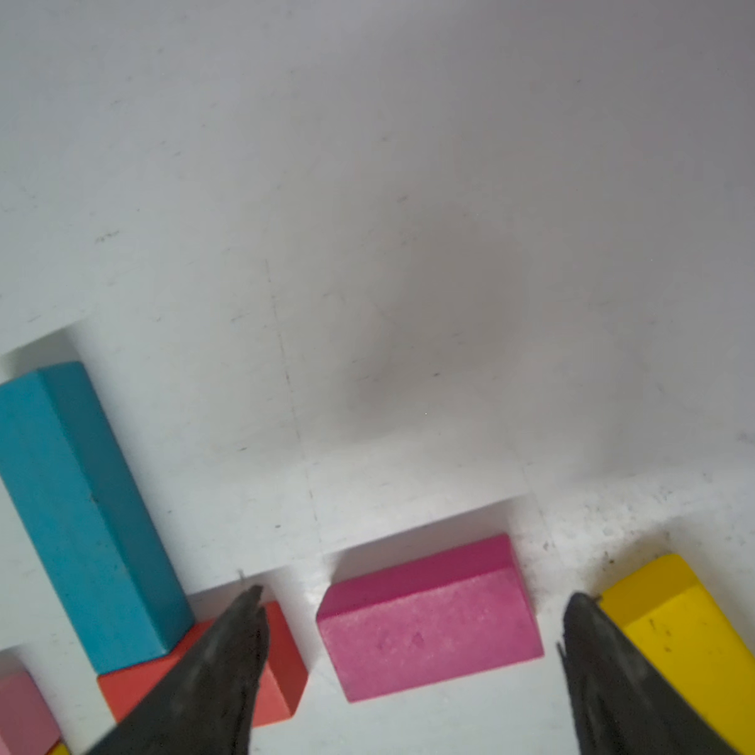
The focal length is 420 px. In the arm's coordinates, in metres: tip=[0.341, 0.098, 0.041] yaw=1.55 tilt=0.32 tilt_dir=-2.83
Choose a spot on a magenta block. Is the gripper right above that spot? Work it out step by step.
Magenta block: pixel (429, 621)
Where the gripper would land: (413, 537)
Offset right in the image: about 0.006 m
Offset up in the image: about -0.015 m
Image right, in the arm's axes = (cos(yaw), sin(yaw)) = (cos(1.55), sin(1.55)) = (0.021, 1.000)
Image up, in the arm's axes = (-sin(yaw), cos(yaw)) = (-1.000, 0.021)
Move = offset right * image right + offset up * image up = 0.006 * (0.021, 1.000) + (-0.015) * (-1.000, 0.021) = (0.015, 0.006) m
Target = tip + move = (0.341, 0.098) + (0.015, 0.006) = (0.356, 0.104) m
Distance to move = sqrt(0.015^2 + 0.006^2) = 0.016 m
Lined up (within 0.02 m)? 0.016 < 0.02, so yes
